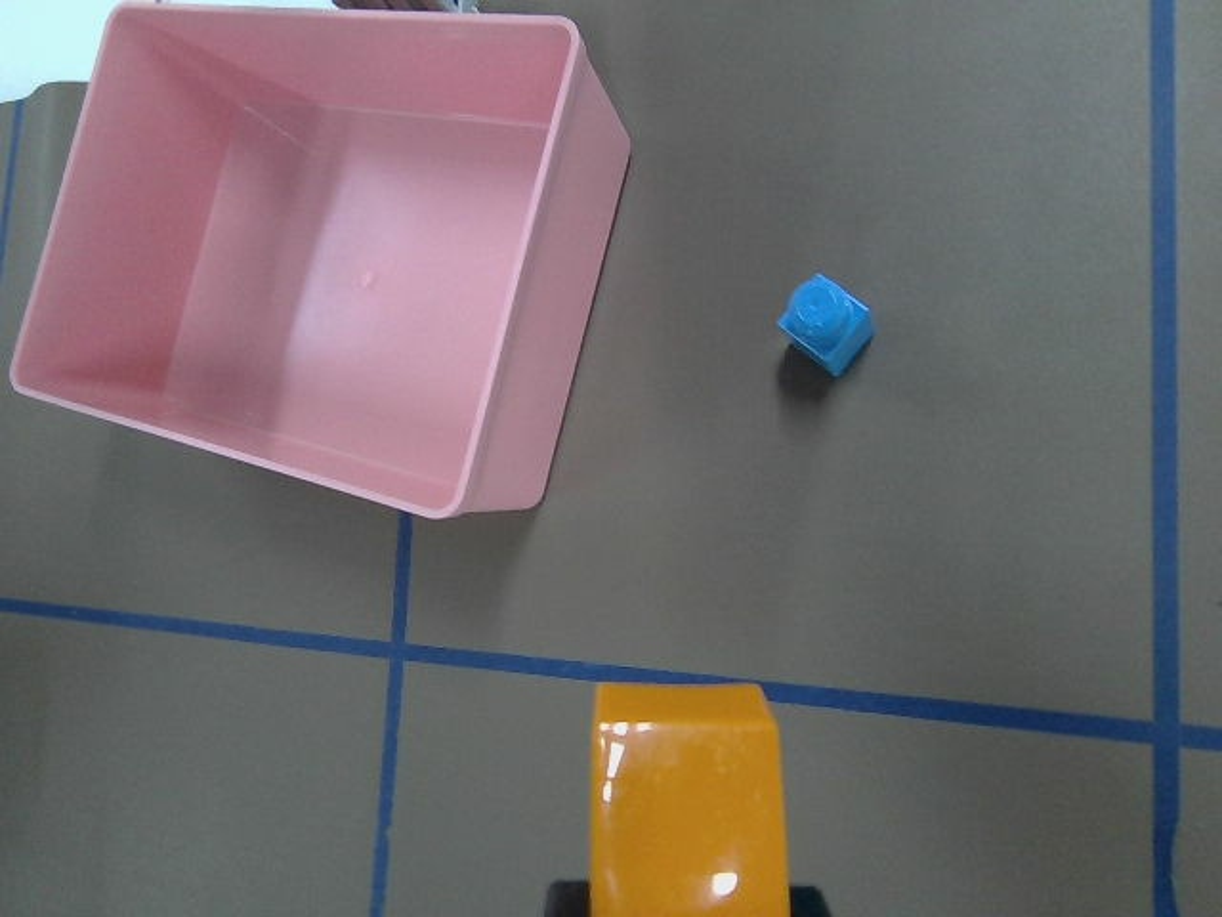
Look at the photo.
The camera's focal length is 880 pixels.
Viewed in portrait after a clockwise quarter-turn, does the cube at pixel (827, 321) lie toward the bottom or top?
bottom
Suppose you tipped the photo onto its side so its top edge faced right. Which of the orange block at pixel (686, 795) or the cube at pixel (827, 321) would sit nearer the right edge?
the cube
